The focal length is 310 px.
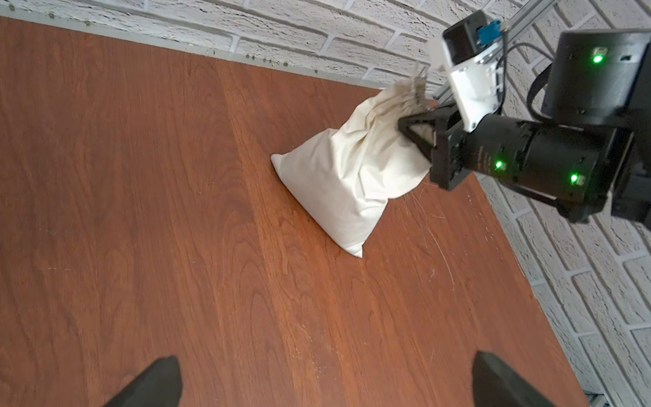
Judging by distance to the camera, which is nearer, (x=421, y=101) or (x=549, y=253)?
(x=421, y=101)

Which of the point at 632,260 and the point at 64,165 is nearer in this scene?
the point at 64,165

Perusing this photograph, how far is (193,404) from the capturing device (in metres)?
0.300

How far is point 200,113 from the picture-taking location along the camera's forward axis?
0.435 meters

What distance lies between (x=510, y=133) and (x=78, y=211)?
427 millimetres

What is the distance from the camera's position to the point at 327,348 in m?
0.387

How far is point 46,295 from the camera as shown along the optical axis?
0.280 meters

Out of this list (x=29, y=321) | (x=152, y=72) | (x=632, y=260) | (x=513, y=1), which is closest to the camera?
(x=29, y=321)

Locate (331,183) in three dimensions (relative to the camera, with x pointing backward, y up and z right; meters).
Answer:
(-0.387, 0.024, 0.008)

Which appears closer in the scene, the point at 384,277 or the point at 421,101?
the point at 421,101

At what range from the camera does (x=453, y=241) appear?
0.595 meters

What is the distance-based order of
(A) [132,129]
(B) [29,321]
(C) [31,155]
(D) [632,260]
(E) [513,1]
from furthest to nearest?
(E) [513,1]
(D) [632,260]
(A) [132,129]
(C) [31,155]
(B) [29,321]

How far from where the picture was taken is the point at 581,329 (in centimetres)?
64.1

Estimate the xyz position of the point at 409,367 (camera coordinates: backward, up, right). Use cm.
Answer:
(-43.3, -21.0, 11.6)

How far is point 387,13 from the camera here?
56.9cm

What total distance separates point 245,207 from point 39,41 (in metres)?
0.306

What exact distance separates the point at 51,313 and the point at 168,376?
0.276 m

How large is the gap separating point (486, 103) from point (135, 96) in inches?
16.42

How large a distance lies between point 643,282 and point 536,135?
527mm

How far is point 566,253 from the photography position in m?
0.651

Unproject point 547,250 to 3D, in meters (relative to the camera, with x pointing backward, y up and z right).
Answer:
(-0.678, -0.095, 0.490)

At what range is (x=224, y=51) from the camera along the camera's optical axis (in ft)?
1.726

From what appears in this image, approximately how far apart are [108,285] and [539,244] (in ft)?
2.597
